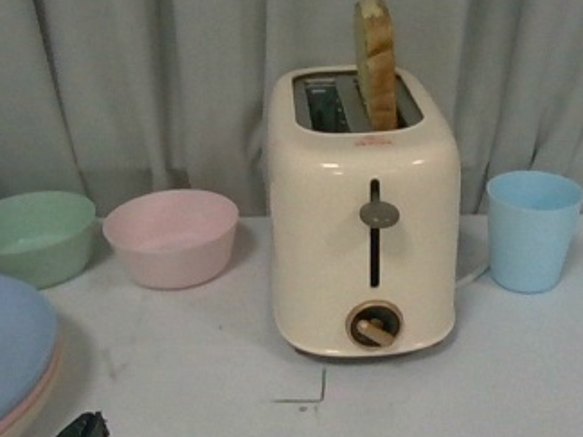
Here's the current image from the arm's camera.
(1) camera to the toaster distance pls
Report lengths in millimetres. Just the number.
Solution: 446
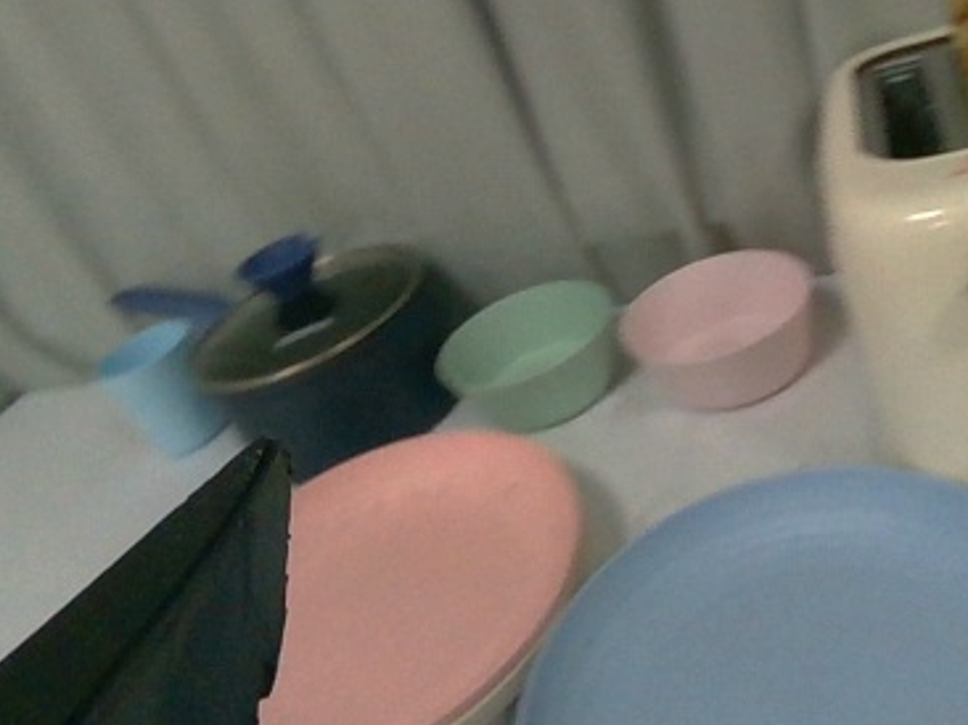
(2) camera to the blue plate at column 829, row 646 distance pls
Report lengths in millimetres. Just the number.
Solution: 431
